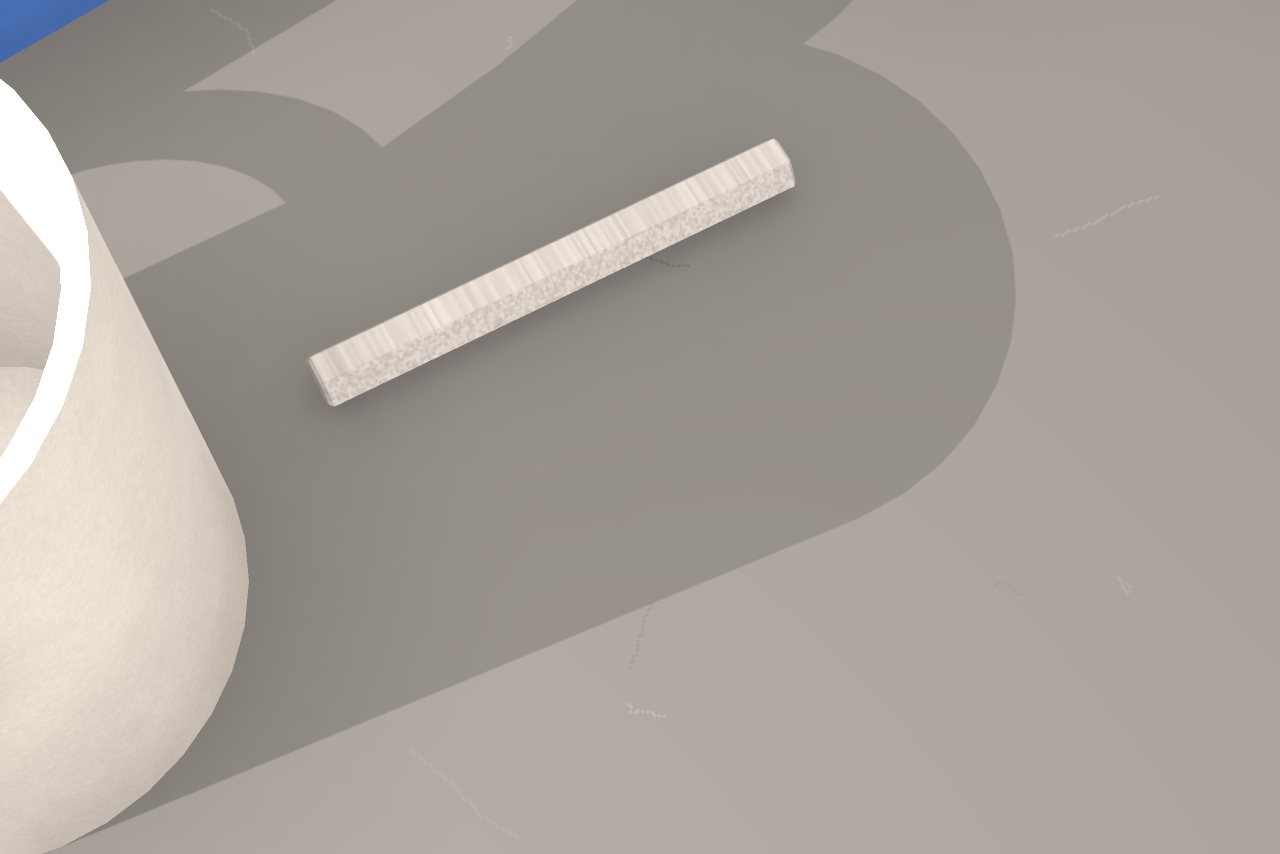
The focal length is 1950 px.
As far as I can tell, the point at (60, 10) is 31.3 cm from the camera.
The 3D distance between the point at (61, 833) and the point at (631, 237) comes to 11.6 cm.
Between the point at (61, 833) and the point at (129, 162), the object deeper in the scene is the point at (129, 162).
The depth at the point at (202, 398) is 28.9 cm.
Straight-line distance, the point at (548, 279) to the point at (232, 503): 5.6 cm.
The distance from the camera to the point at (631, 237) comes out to 29.2 cm.
